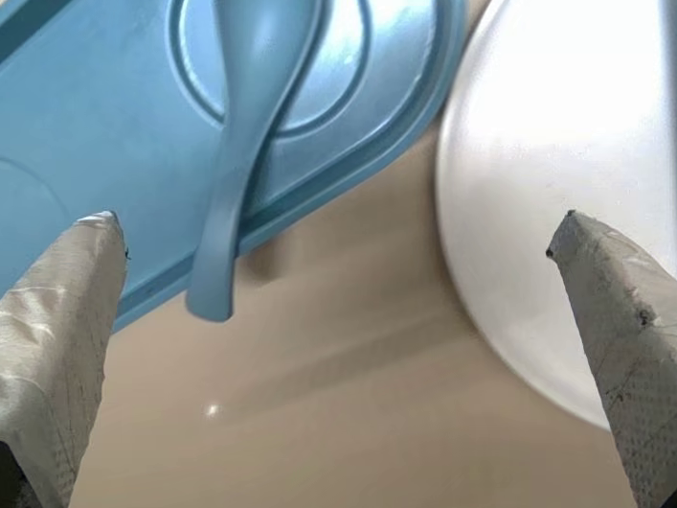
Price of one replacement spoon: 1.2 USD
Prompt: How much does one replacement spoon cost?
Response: 1.2 USD

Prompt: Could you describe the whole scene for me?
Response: A blue tray with a matching blue spoon resting across it sits on a smooth beige surface. To the right is a round white item that looks like a plate or shallow dish, partly out of view. Two worn, light-coloured gripper fingers reach in from the left and right edges.

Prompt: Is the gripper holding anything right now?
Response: No, the gripper's jaws are open with nothing held between them.

Prompt: From the viewpoint of this shot, is the blue tray at 103,105 under 20 cm away? Write 1 for yes and 0 for no.
Response: 0

Prompt: How much farther from the viewer is the point at 294,462 than the point at 495,71? Reply in plain English.
Response: Something like 7.1 cm.

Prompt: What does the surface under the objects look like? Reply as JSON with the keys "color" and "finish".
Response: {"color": "beige", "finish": "smooth and slightly shiny"}

Prompt: Give me the depth of the blue spoon at 257,38. Reply in plain English.
Response: Estimated at 22.2 cm.

Prompt: How far back from the lens is the point at 141,29? Reply in plain English.
Response: 23.7 cm, roughly.

